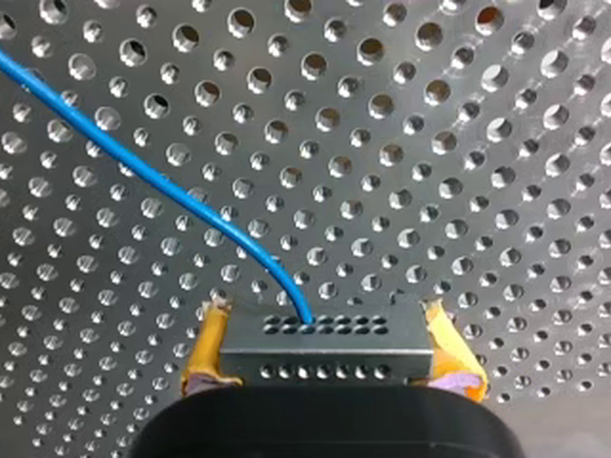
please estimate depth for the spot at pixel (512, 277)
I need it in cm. 25.2 centimetres.
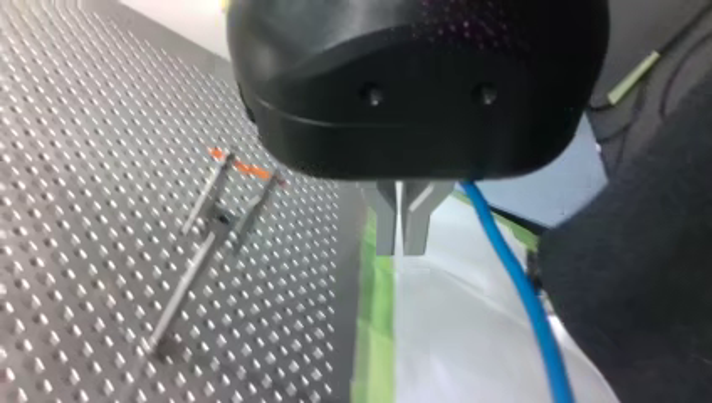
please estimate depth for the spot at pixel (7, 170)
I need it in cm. 38.3 centimetres.
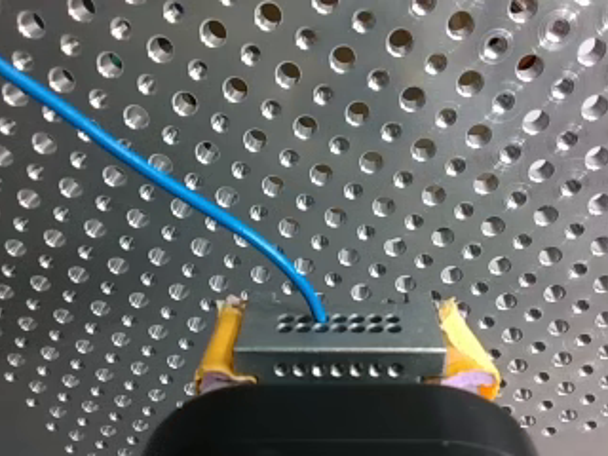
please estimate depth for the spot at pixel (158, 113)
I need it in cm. 21.7 centimetres.
